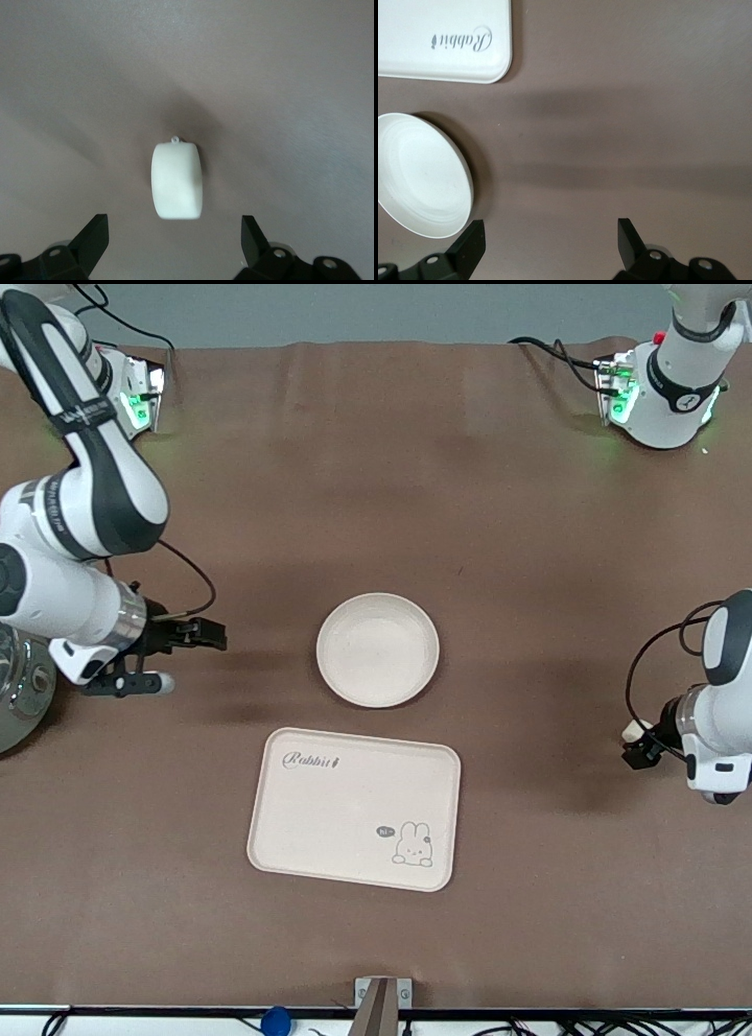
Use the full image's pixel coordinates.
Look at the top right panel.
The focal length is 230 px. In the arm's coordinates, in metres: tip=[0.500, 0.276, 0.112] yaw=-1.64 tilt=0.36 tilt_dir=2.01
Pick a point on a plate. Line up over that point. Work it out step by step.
Plate: pixel (419, 175)
Spot straight below the gripper: (585, 166)
Gap right in the picture: about -0.264 m
Gap up in the picture: about -0.046 m
Picture right, in the arm's axes = (cos(yaw), sin(yaw)) = (cos(-1.64), sin(-1.64)) = (-0.069, -0.998)
Picture up, in the arm's axes = (-sin(yaw), cos(yaw)) = (0.998, -0.069)
Move = gap right * picture right + gap up * picture up = -0.264 * (-0.069, -0.998) + (-0.046) * (0.998, -0.069) = (-0.028, 0.267) m
Target = tip + move = (0.500, 0.276) + (-0.028, 0.267) = (0.472, 0.543) m
Distance to move = sqrt((-0.028)^2 + 0.267^2) = 0.268 m
Lined up already (within 0.02 m)? 0.268 >= 0.02, so no
